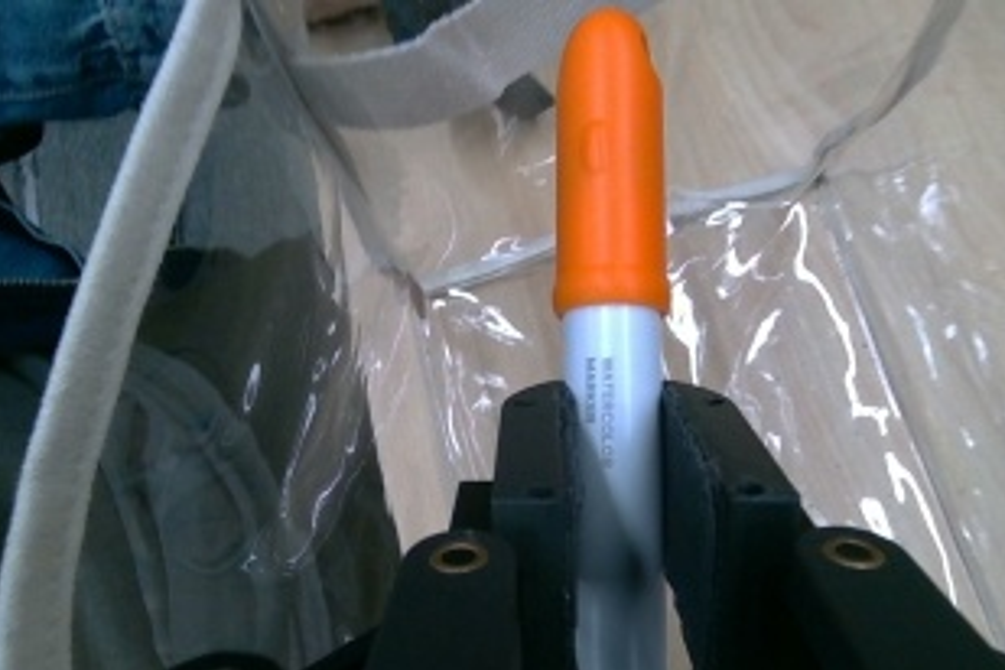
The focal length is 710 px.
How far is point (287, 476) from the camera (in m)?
0.34
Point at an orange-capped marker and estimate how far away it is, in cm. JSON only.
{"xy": [613, 219], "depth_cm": 12.5}
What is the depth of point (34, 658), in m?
0.10
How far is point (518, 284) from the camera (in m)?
0.32
